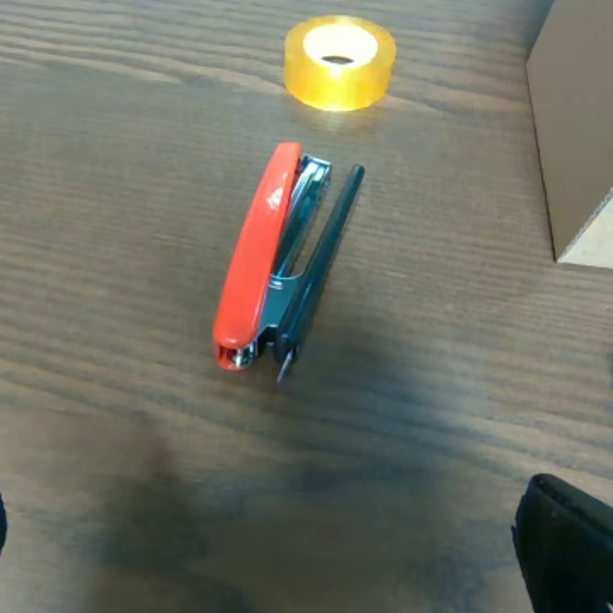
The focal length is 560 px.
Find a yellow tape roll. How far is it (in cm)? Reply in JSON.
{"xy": [341, 48], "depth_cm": 28.1}
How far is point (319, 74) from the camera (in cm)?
26.5
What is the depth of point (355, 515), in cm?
17.7
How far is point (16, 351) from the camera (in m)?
0.207
